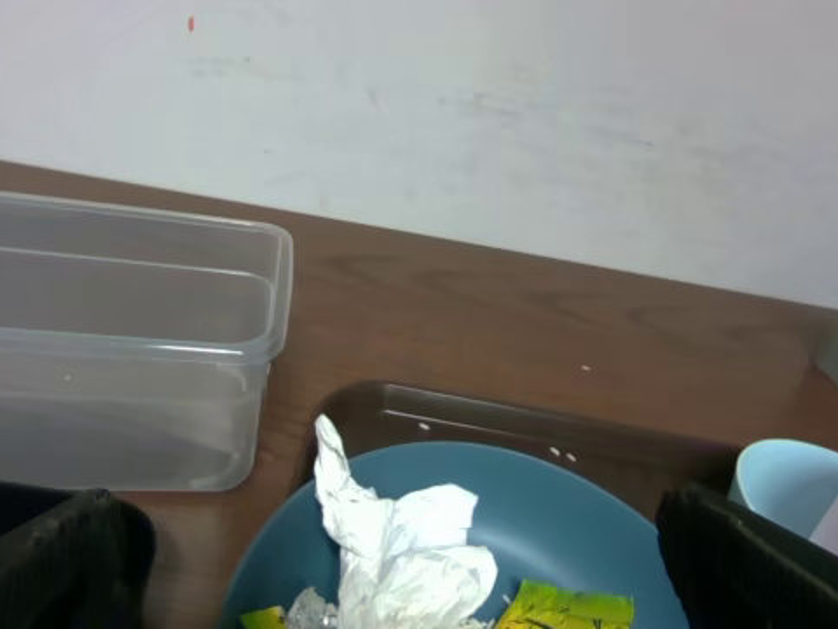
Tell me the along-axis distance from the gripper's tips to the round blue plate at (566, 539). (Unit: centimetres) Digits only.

12.4

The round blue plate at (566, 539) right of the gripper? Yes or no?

Yes.

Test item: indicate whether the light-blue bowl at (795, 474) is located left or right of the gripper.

right

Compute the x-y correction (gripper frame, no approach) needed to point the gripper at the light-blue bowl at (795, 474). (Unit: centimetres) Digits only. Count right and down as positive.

[23.5, 15.5]

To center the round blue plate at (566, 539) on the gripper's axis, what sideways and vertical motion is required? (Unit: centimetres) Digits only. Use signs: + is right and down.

[8.3, 14.1]

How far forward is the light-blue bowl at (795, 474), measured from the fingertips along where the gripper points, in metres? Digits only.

0.183

